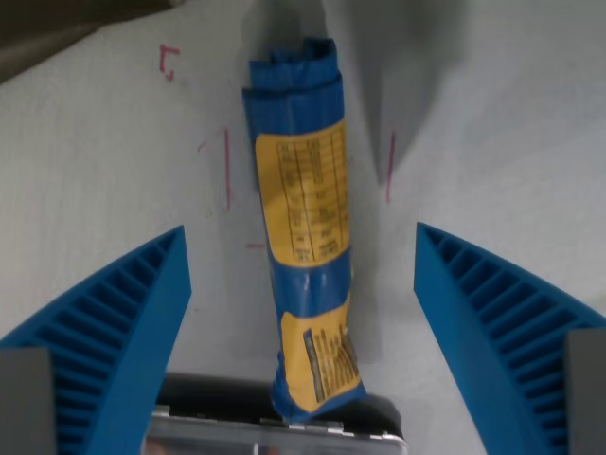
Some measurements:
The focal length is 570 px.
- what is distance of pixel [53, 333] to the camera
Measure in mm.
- 102 mm.
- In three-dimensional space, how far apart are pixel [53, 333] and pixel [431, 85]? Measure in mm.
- 163 mm.
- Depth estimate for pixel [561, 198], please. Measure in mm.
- 236 mm.
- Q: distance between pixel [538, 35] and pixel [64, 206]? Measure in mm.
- 192 mm.
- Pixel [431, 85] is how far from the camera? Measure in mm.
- 215 mm.
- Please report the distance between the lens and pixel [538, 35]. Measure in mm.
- 209 mm.
